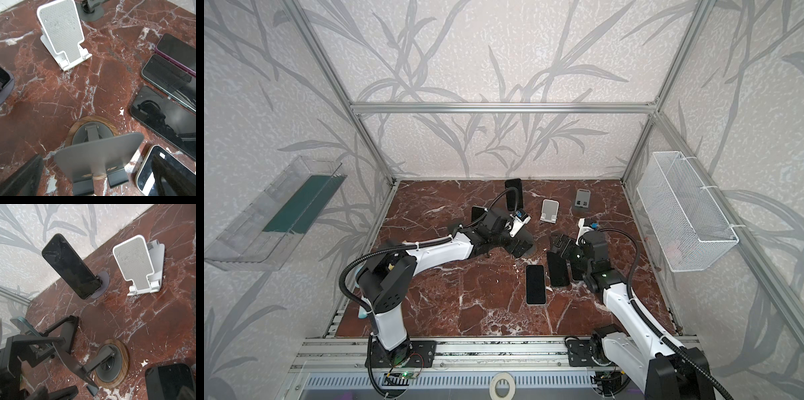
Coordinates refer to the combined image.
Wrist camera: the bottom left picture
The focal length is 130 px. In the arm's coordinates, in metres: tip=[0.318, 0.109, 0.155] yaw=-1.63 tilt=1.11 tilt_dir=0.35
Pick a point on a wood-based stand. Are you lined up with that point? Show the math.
Wood-based stand: pixel (110, 364)
Spot straight below the gripper: (170, 393)
Error right in the image ~ -0.108 m
Error up in the image ~ 0.049 m
Image right, in the arm's axes = (cos(yaw), sin(yaw)) = (cos(-1.63), sin(-1.63)) = (-0.059, -0.998)
Image up, in the arm's axes = (-sin(yaw), cos(yaw)) = (0.998, -0.059)
Move = error right * image right + error up * image up = -0.108 * (-0.059, -0.998) + 0.049 * (0.998, -0.059) = (0.055, 0.105) m
Target = tip + move = (0.318, 0.109) + (0.055, 0.105) = (0.373, 0.214) m
Distance to move = sqrt(0.055**2 + 0.105**2) = 0.119 m
Lined up (within 0.02 m)? 0.119 >= 0.02, so no
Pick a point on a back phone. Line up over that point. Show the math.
Back phone: pixel (71, 266)
Spot straight below the gripper: (170, 393)
Error right in the image ~ -0.147 m
Error up in the image ~ 0.255 m
Image right, in the arm's axes = (cos(yaw), sin(yaw)) = (cos(-1.63), sin(-1.63)) = (-0.059, -0.998)
Image up, in the arm's axes = (-sin(yaw), cos(yaw)) = (0.998, -0.059)
Move = error right * image right + error up * image up = -0.147 * (-0.059, -0.998) + 0.255 * (0.998, -0.059) = (0.263, 0.132) m
Target = tip + move = (0.318, 0.109) + (0.263, 0.132) = (0.581, 0.241) m
Distance to move = sqrt(0.263**2 + 0.132**2) = 0.294 m
Lined up to begin with (within 0.02 m)? 0.294 >= 0.02, so no
